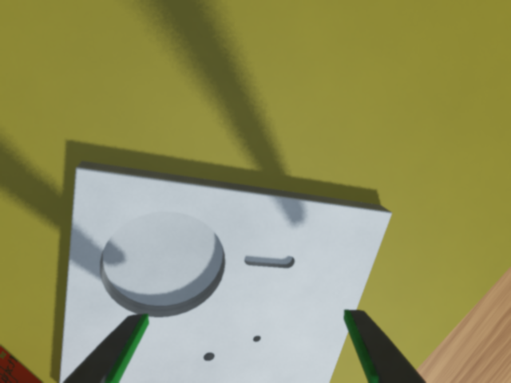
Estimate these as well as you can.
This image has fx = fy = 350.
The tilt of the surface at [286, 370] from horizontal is 0 degrees.
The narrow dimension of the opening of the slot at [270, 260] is 7 mm.
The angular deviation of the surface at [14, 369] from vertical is 0 degrees.
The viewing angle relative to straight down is 24 degrees.
